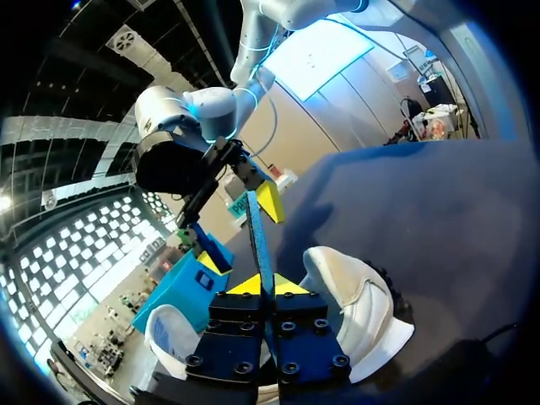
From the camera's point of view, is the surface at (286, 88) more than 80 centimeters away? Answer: Yes
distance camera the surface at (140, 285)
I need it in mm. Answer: 5232 millimeters
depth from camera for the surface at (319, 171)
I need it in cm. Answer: 75.8 centimeters
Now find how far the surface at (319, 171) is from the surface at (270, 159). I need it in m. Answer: 1.379 meters
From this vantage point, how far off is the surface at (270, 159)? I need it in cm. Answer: 206.3 centimeters
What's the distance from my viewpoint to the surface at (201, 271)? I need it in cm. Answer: 45.2 centimeters
